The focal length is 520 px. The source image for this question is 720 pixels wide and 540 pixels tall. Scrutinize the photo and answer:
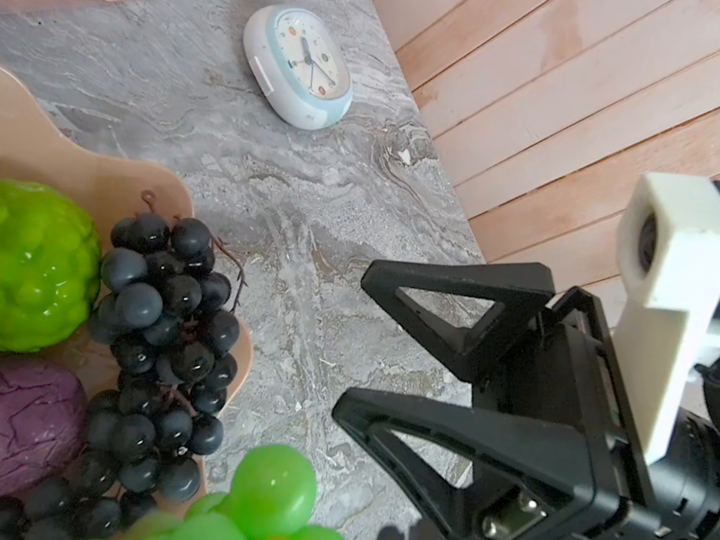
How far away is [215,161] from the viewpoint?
0.406 meters

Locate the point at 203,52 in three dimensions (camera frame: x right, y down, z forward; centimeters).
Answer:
(-12.4, -16.4, 42.4)

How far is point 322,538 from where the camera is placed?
114 mm

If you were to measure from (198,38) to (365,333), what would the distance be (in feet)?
0.881

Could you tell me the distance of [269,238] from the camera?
42.2 cm

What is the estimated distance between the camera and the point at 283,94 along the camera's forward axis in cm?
43.9

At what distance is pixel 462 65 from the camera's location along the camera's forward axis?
664mm

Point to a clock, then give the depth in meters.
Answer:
(302,67), 0.444 meters

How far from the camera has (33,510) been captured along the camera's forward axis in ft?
0.769

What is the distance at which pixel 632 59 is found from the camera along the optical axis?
21.75 inches

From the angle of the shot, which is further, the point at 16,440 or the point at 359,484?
the point at 359,484

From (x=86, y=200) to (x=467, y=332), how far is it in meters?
0.213

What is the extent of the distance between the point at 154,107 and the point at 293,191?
123mm

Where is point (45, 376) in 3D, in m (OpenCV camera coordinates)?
(-0.139, 0.044, 0.246)

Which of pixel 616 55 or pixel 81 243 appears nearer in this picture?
pixel 81 243

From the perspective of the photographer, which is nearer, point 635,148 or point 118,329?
point 118,329

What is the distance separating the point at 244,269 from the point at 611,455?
28.9 centimetres

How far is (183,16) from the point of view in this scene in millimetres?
419
